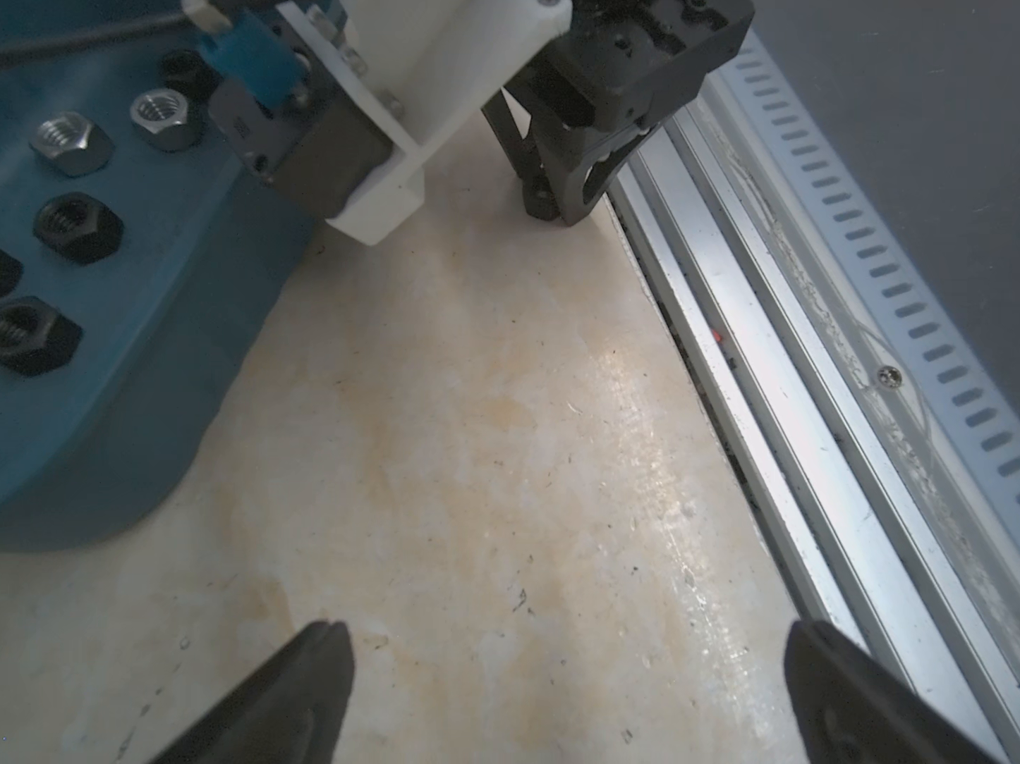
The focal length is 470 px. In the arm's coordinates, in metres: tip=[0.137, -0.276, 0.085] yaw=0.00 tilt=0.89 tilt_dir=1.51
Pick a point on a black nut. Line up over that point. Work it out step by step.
Black nut: at (27, 336)
Going straight down, the gripper lands at: (538, 617)
Gap right in the picture ≈ -0.192 m
Gap up in the picture ≈ 0.091 m
Picture right, in the arm's axes = (cos(yaw), sin(yaw)) = (cos(0.00), sin(0.00)) = (1.000, 0.000)
Picture up, in the arm's axes = (-sin(yaw), cos(yaw)) = (0.000, 1.000)
Move = gap right × picture right + gap up × picture up = -0.192 × (1.000, 0.000) + 0.091 × (0.000, 1.000) = (-0.192, 0.091) m
New position = tip + move = (0.137, -0.276) + (-0.192, 0.091) = (-0.055, -0.185) m
Length of the move = √((-0.192)² + 0.091²) = 0.212 m
Lined up already (within 0.02 m)? 0.212 ≥ 0.02, so no
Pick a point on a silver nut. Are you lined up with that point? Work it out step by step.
Silver nut: at (70, 139)
Going straight down, the gripper lands at: (538, 617)
Gap right in the picture ≈ -0.207 m
Gap up in the picture ≈ 0.180 m
Picture right, in the arm's axes = (cos(yaw), sin(yaw)) = (cos(0.00), sin(0.00)) = (1.000, 0.000)
Picture up, in the arm's axes = (-sin(yaw), cos(yaw)) = (0.000, 1.000)
Move = gap right × picture right + gap up × picture up = -0.207 × (1.000, 0.000) + 0.180 × (0.000, 1.000) = (-0.207, 0.180) m
New position = tip + move = (0.137, -0.276) + (-0.207, 0.180) = (-0.070, -0.096) m
Length of the move = √((-0.207)² + 0.180²) = 0.274 m
Lined up (within 0.02 m)? 0.274 ≥ 0.02, so no
